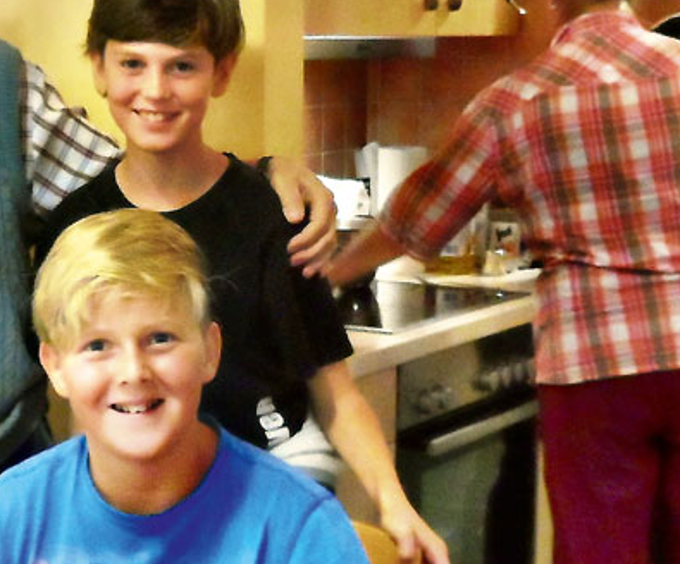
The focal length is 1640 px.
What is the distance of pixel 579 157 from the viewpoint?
212 centimetres

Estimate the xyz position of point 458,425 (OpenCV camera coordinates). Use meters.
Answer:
(0.18, 0.22, 2.52)

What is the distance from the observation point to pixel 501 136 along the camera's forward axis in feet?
7.09

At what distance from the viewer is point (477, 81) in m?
3.22

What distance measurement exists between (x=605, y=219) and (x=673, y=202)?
0.29 feet

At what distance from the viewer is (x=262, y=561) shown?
133cm

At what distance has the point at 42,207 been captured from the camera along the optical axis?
71.6 inches

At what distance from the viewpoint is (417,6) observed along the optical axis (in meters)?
2.76

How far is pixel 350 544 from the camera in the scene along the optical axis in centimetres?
134

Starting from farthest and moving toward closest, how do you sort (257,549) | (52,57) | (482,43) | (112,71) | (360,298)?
(482,43) → (360,298) → (52,57) → (112,71) → (257,549)

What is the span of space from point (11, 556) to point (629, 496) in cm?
105

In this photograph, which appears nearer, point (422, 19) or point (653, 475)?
point (653, 475)

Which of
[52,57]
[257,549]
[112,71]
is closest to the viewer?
[257,549]

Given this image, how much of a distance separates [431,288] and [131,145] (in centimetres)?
113

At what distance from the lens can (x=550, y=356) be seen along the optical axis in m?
2.19

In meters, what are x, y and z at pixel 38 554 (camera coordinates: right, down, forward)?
(-0.25, 0.23, 1.36)

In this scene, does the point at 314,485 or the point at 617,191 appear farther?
the point at 617,191

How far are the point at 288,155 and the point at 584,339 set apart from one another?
1.49 ft

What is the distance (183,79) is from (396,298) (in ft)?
3.46

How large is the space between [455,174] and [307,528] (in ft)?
3.10

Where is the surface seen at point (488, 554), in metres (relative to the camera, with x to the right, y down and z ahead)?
(0.24, 0.45, 2.67)

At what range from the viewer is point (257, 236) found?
1700mm

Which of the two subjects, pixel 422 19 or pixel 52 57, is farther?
pixel 422 19
